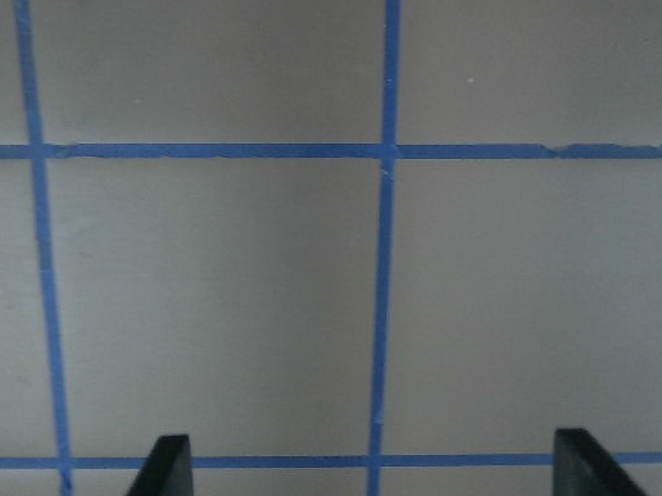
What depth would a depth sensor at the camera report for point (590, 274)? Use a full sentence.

The depth at point (590, 274) is 433 mm.

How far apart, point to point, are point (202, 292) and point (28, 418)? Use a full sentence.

Point (202, 292) and point (28, 418) sit about 170 mm from each other.

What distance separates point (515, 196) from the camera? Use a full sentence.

Point (515, 196) lies at roughly 417 mm from the camera.

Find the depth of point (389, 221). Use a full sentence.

The depth at point (389, 221) is 420 mm.

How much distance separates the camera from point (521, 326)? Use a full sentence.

The z-distance from the camera to point (521, 326) is 443 mm.

